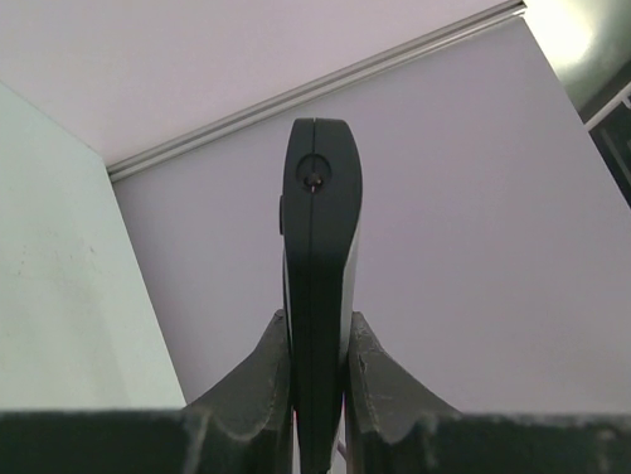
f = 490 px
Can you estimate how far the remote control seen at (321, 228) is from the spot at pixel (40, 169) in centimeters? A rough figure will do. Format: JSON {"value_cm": 74}
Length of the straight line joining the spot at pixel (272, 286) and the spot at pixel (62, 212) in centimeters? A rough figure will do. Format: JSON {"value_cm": 40}
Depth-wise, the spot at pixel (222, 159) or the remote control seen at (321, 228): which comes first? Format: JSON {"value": "remote control seen at (321, 228)"}
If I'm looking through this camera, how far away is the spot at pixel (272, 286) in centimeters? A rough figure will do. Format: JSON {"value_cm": 96}
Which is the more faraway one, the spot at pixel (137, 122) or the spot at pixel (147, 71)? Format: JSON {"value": "spot at pixel (137, 122)"}
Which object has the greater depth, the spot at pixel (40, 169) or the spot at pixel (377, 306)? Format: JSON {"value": "spot at pixel (377, 306)"}
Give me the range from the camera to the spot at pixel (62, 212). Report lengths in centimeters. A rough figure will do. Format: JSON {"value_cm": 72}
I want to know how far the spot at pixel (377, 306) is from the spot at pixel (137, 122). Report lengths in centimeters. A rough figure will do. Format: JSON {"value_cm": 56}
